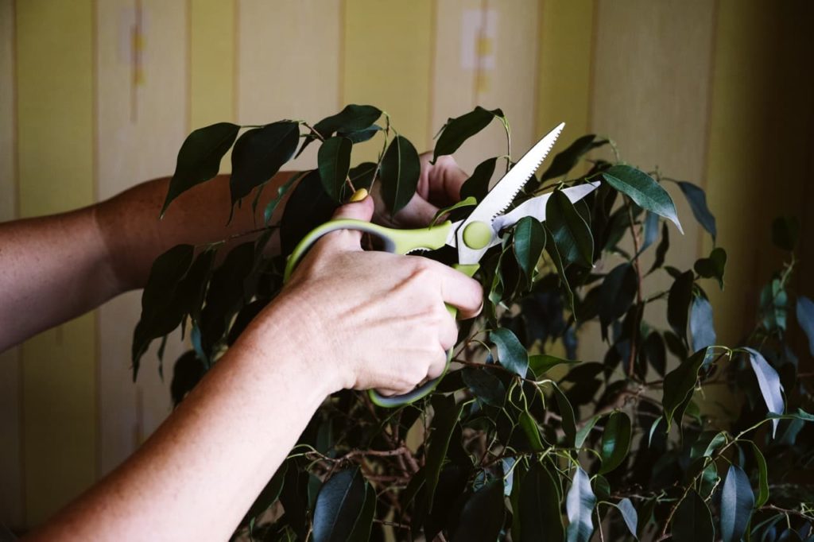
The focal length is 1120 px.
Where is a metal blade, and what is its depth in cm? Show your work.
Location: (504, 195)
Edge pixels: (459, 261), (563, 122)
Span in pixels = √((563 − 459)² + (261 − 122)²) = 174 px
Real span ≈ 10.8 cm
Distance from the camera = focal length × real span / span in pixels = 1120 × 10.8 / 174 = 69.5 cm
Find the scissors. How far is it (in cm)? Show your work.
Location: (456, 235)
Edge pixels: (283, 279), (564, 125)
Span in pixels = √((564 − 283)² + (279 − 125)²) = 320 px
Real span ≈ 20.2 cm
Distance from the camera = focal length × real span / span in pixels = 1120 × 20.2 / 320 = 70.7 cm
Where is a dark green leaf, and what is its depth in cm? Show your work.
Location: (439, 440)
Edge pixels: (428, 509), (448, 396)
Span in pixels = √((448 − 428)² + (509 − 396)²) = 115 px
Real span ≈ 7.0 cm
Distance from the camera = focal length × real span / span in pixels = 1120 × 7.0 / 115 = 68.2 cm
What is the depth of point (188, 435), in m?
0.599
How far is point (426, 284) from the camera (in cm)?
66.5
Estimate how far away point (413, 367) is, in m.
0.669
